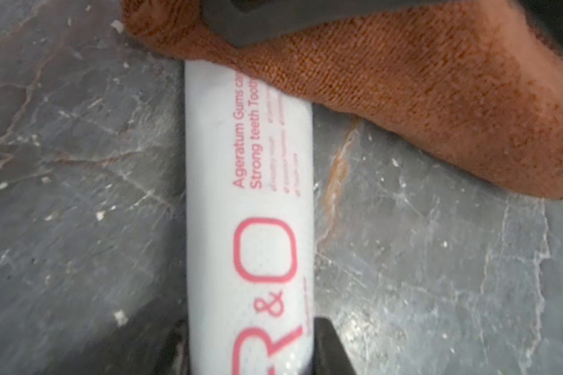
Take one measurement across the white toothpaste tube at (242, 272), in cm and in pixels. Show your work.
True size ~ 3.0 cm
Edge pixels: (187, 272), (313, 272)
Size in the image = 313 - 187 = 126 px
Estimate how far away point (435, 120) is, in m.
0.112
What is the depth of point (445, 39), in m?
0.095
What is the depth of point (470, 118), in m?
0.109
